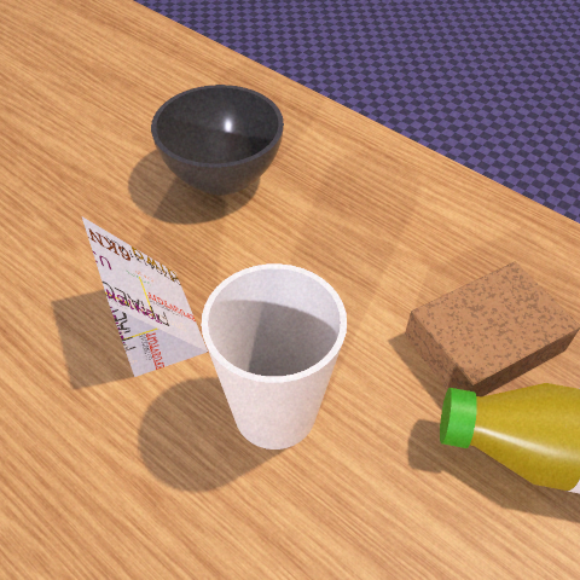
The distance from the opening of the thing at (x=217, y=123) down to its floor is 1.9 inches.
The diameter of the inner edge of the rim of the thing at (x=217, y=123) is 3.4 inches.
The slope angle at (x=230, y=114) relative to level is 67 deg.
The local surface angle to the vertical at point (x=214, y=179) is 16 deg.
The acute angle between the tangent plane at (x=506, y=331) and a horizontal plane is 0 deg.
